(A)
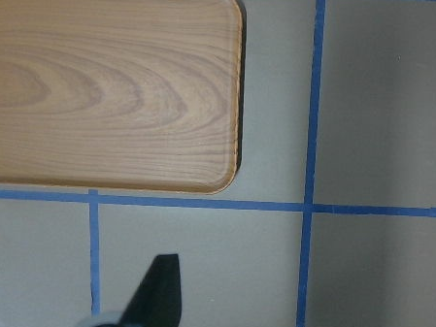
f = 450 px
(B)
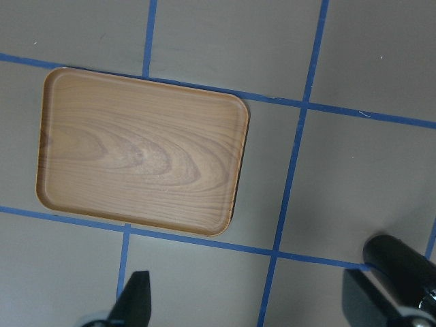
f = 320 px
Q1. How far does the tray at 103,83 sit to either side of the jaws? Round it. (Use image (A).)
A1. 8 inches left

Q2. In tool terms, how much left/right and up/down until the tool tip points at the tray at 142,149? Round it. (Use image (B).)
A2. 5 inches left; 2 inches up

